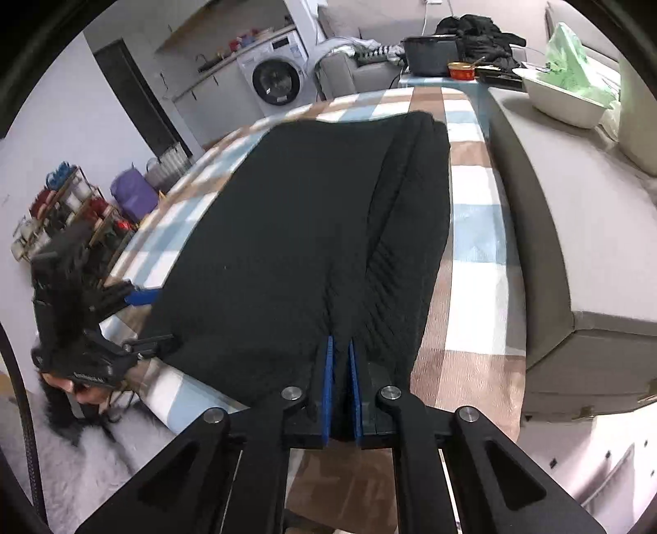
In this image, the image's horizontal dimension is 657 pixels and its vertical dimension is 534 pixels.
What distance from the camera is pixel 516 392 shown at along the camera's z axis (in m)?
0.109

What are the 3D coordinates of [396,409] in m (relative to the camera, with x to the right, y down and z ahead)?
(0.019, 0.040, 0.072)

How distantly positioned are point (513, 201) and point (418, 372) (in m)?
0.179

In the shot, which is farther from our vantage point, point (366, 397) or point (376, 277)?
point (376, 277)

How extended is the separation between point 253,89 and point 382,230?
272.7 centimetres

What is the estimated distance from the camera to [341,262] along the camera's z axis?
0.184 meters

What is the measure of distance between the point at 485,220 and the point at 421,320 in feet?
0.355

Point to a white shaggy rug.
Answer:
(82, 472)

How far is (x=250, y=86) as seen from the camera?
74.61 inches

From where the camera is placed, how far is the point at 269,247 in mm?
221

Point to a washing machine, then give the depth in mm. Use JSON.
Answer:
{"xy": [279, 82], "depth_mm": 1760}

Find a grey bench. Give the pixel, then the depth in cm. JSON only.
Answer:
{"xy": [554, 246], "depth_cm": 10.4}

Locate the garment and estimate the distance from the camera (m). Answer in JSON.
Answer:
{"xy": [308, 229], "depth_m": 0.215}

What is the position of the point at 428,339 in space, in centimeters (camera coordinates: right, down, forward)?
(5.7, 3.5, 14.7)

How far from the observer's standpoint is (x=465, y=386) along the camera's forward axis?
12.3cm

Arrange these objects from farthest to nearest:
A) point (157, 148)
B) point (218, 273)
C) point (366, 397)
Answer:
point (157, 148) > point (218, 273) > point (366, 397)

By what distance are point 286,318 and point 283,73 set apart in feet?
8.044

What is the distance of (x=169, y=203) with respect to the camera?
1.482 feet

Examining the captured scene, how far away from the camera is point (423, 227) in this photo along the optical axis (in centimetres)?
18.0

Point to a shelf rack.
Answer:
[61, 214]

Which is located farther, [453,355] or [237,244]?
[237,244]

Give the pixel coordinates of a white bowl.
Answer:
(563, 102)

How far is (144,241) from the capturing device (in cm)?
39.9
